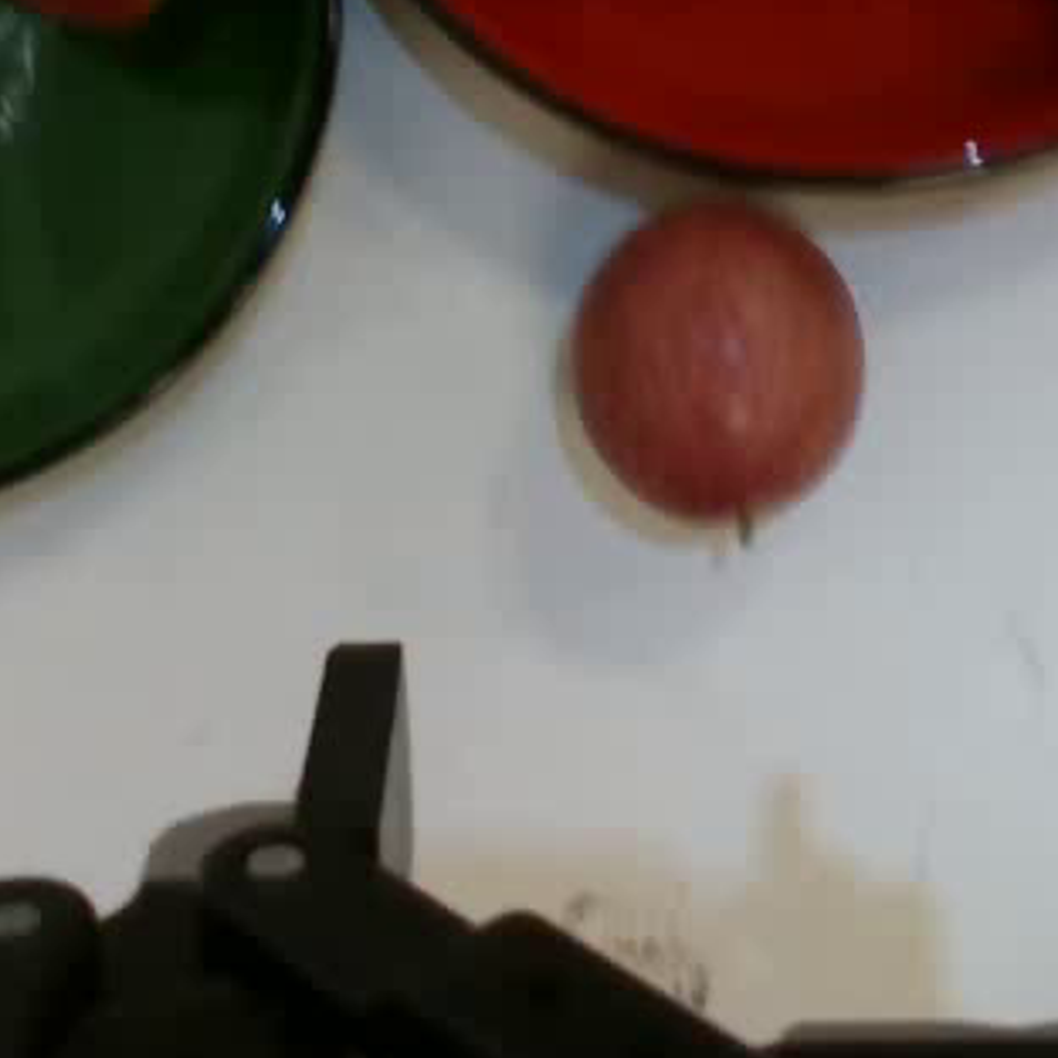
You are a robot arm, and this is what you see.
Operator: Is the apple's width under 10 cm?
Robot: yes
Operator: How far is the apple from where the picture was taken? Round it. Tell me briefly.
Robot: That's 41 cm.
